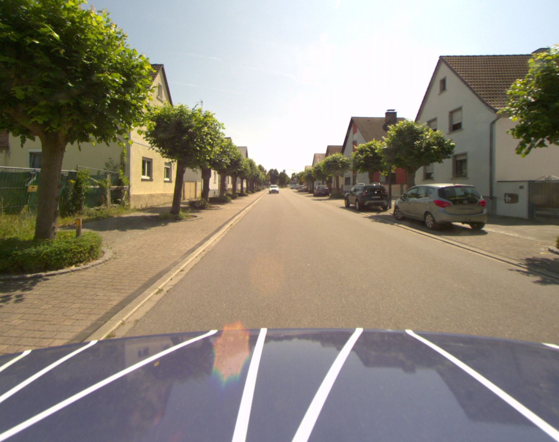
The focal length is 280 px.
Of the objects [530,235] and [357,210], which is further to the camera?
[357,210]

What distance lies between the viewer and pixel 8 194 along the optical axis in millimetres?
8073

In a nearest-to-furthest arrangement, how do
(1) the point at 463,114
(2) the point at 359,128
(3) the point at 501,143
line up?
(3) the point at 501,143 < (1) the point at 463,114 < (2) the point at 359,128

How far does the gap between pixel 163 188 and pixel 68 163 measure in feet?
19.0

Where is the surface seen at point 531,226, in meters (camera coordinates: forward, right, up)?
(11.25, 9.37, -0.15)

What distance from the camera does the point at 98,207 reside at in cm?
1225

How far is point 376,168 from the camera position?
20779 mm

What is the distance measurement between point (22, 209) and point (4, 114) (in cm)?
635

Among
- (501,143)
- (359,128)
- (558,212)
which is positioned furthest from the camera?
(359,128)

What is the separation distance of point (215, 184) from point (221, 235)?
27274 millimetres

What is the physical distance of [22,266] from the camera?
4.44m

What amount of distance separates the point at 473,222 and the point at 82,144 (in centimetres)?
1106

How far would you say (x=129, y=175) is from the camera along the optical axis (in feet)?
46.8

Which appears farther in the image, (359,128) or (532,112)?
(359,128)

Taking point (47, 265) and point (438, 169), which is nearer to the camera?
point (47, 265)

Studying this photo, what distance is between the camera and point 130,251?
706 cm

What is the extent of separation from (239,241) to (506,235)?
8.62 m

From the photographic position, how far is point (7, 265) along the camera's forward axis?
4.38 metres

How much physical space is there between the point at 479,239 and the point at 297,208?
11.1m

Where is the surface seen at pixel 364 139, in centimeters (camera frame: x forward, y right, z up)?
(3318, 992, 973)

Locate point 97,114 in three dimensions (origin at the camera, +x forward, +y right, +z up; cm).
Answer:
(401, -280, 162)

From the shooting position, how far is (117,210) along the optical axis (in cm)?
1305

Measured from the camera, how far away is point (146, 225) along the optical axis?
35.8 ft
